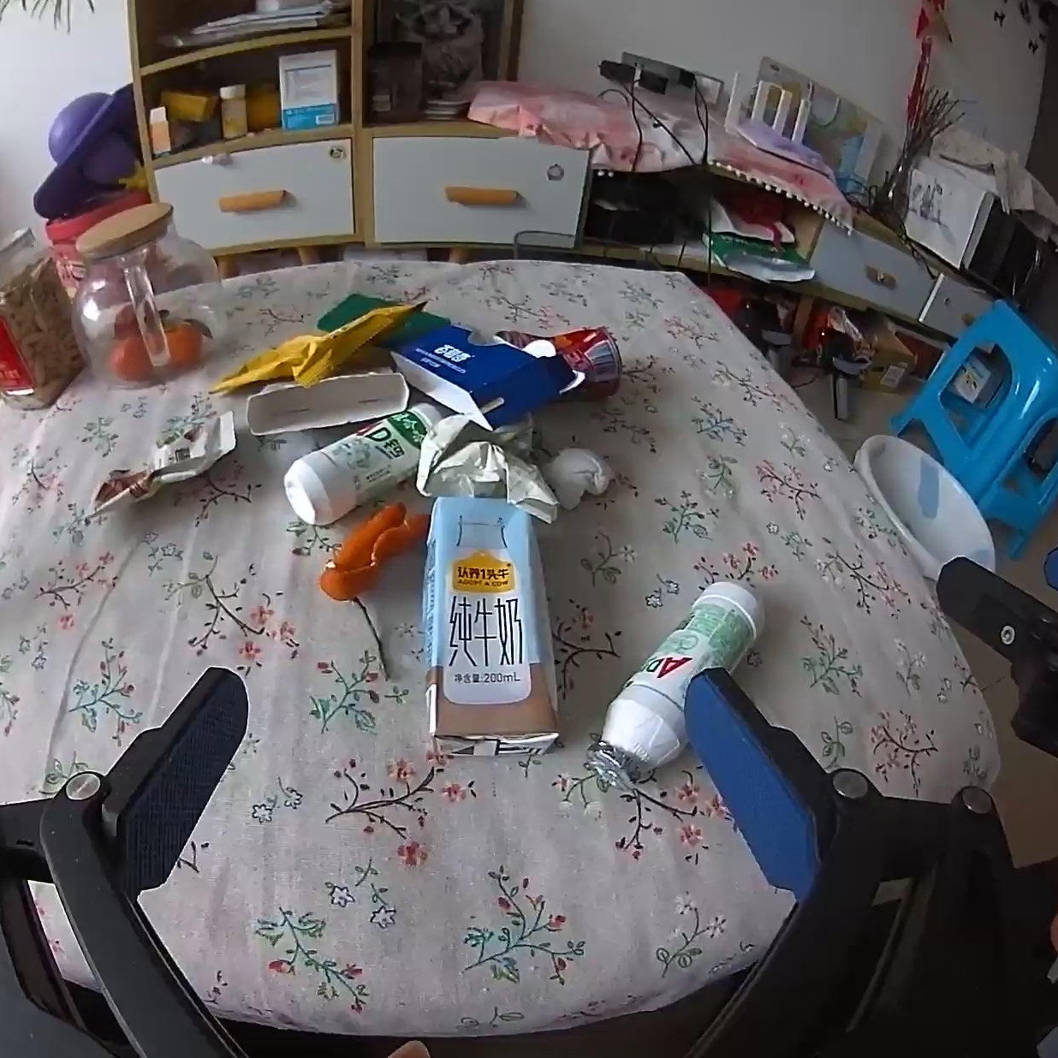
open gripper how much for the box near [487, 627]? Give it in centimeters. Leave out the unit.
5.3

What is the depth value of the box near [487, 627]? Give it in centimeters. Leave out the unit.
21.7

